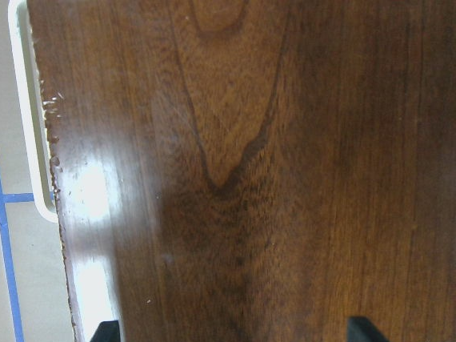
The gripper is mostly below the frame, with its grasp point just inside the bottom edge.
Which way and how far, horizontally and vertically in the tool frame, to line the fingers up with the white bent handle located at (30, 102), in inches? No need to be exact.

To center the white bent handle located at (30, 102) on the tool axis, the gripper moves 5 inches left and 4 inches up.

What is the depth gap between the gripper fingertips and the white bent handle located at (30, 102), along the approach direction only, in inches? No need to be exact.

5 inches more.

